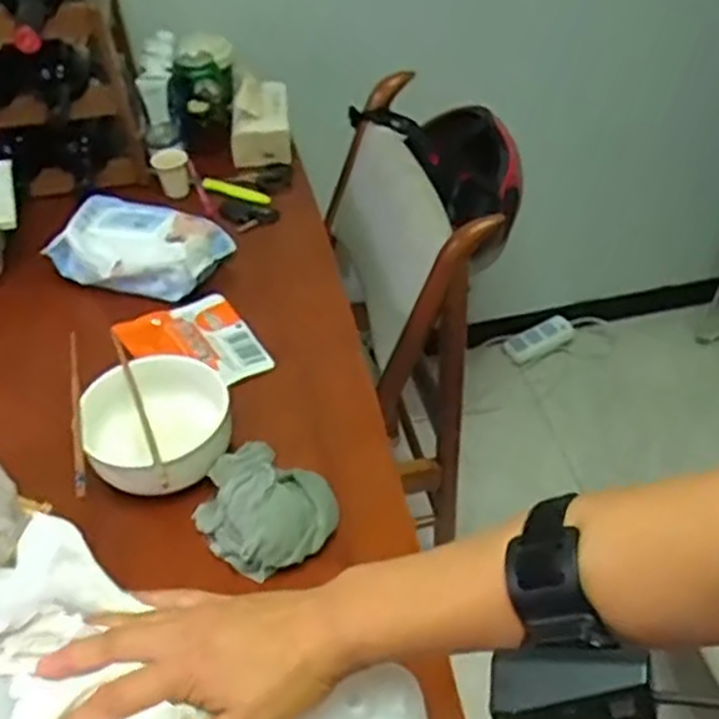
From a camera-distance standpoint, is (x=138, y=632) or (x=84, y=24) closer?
(x=138, y=632)

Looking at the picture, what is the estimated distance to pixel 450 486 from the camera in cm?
134.3

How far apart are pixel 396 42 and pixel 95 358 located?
733mm

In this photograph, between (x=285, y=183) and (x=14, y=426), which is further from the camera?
(x=285, y=183)

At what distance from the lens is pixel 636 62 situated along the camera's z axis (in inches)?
47.18

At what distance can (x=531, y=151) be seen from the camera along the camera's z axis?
1.540 m

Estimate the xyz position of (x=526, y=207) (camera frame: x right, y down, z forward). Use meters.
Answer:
(0.348, -0.311, 1.697)

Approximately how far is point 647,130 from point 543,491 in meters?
0.873

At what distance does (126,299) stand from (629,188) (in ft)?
3.337

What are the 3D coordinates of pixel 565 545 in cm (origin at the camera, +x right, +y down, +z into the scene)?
(9.5, 8.6, 36.6)

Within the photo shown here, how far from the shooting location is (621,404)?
1892 millimetres

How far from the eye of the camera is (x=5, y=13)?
1.105m

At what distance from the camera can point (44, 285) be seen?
3.565 ft

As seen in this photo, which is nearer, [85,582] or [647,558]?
[647,558]

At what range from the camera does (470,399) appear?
6.113 feet

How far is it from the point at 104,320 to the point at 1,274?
6.83 inches

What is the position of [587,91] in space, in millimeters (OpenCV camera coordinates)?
(368, -427, 1324)

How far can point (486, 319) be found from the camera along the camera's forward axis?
2.010 m

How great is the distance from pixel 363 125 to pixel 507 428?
87.8cm

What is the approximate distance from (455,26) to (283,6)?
0.344 metres

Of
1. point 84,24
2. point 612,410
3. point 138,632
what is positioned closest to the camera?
point 138,632

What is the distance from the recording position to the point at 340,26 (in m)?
1.413

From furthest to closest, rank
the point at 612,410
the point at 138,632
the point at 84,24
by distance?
1. the point at 612,410
2. the point at 84,24
3. the point at 138,632
